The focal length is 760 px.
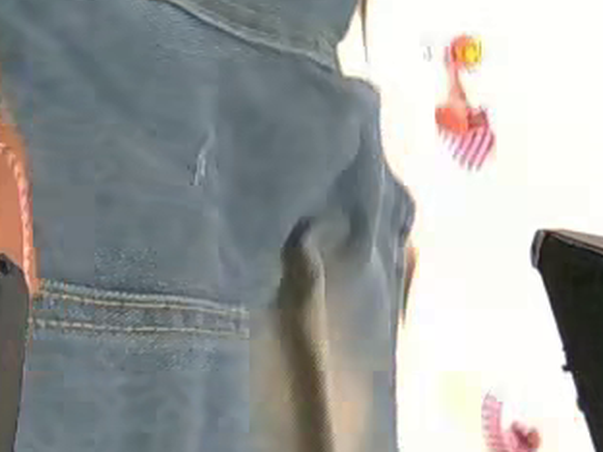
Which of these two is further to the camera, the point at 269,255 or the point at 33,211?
the point at 269,255

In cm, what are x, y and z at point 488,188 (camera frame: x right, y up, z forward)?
(12.7, 2.5, 54.4)

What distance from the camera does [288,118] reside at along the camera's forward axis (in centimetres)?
28.2

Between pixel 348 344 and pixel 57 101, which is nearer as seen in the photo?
pixel 57 101

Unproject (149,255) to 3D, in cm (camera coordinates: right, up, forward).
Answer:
(-4.1, -0.8, 20.3)

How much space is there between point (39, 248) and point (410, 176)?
35.7 centimetres

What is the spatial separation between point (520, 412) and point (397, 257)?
168 mm

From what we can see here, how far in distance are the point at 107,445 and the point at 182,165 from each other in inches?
3.29

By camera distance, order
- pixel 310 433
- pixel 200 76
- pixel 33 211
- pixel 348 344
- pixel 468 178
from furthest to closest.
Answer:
pixel 468 178 > pixel 348 344 > pixel 310 433 > pixel 200 76 > pixel 33 211

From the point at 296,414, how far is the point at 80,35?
166 millimetres

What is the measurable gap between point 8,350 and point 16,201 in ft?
0.20

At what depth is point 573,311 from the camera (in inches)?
3.84

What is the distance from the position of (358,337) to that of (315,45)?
0.471 ft

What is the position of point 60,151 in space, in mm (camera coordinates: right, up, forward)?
(-55, 17, 171)

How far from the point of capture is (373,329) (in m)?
0.40

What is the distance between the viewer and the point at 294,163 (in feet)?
0.94

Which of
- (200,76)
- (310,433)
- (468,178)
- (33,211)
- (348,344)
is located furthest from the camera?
(468,178)

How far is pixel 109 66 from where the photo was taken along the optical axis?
188mm

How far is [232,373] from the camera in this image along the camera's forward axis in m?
0.25

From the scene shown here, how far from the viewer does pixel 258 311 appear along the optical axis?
271mm

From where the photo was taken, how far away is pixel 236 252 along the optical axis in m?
0.25

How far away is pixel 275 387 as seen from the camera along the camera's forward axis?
279mm

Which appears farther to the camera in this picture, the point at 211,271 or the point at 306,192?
the point at 306,192
